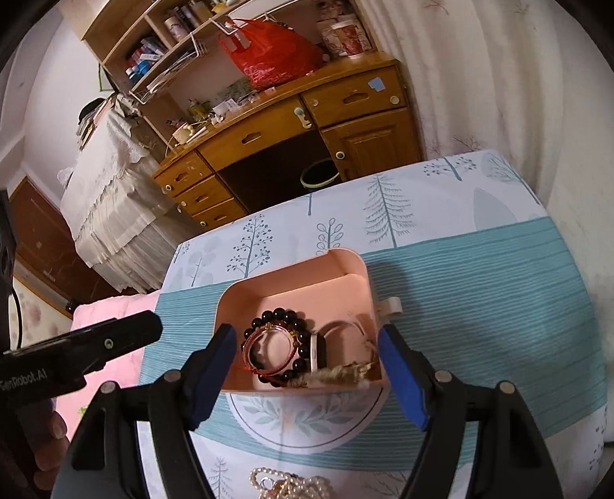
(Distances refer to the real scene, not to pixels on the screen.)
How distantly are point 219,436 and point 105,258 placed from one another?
6.388 ft

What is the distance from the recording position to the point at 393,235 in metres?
0.270

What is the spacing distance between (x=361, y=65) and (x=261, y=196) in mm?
863

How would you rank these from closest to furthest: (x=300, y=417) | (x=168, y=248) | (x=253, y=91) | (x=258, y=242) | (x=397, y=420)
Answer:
1. (x=397, y=420)
2. (x=300, y=417)
3. (x=258, y=242)
4. (x=253, y=91)
5. (x=168, y=248)

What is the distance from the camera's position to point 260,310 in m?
0.289

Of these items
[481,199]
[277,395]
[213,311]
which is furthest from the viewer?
[213,311]

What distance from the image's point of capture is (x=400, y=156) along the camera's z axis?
844 millimetres

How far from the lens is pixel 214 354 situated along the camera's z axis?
8.5 cm

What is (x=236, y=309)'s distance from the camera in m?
0.278

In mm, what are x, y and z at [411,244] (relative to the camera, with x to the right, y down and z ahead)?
(116, -7, 252)

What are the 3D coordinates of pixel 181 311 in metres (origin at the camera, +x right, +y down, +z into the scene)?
(-0.214, 0.103, 0.363)

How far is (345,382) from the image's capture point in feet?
0.508

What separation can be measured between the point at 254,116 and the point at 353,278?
2.514ft

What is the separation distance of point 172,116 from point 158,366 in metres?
1.378

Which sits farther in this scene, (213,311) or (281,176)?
(281,176)

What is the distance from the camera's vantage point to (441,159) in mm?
306

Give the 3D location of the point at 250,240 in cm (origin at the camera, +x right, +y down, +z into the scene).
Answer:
(-9.2, -1.5, 38.6)

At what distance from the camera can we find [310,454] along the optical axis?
6.42 inches

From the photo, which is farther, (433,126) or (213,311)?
(433,126)

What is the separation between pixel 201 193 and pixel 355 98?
81.6cm

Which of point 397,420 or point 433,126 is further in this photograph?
point 433,126

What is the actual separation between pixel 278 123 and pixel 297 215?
0.592 m

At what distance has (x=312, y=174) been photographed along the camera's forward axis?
1.249 m
